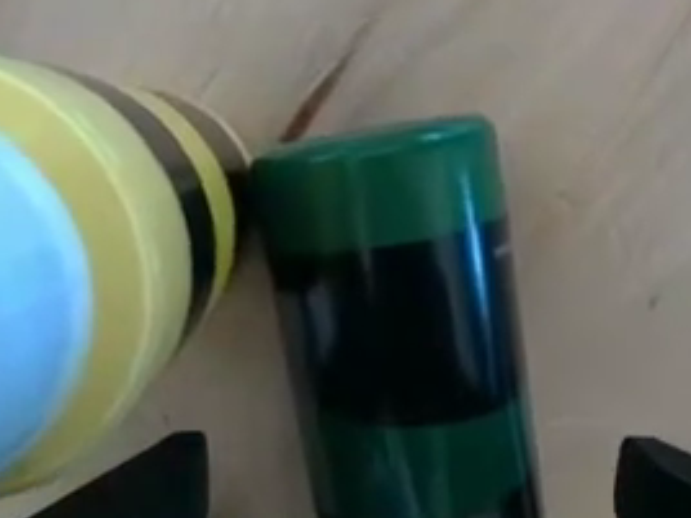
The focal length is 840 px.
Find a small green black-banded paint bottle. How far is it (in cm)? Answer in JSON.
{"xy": [408, 411], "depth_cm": 10.7}
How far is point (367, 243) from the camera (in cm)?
10.3
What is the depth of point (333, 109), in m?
0.128
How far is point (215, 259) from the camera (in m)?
0.099
